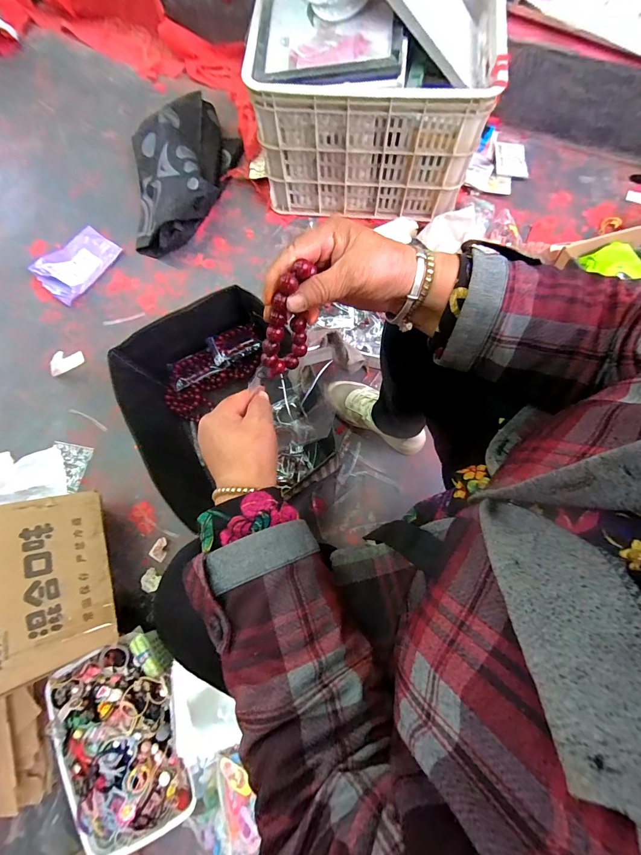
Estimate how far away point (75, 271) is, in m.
0.917
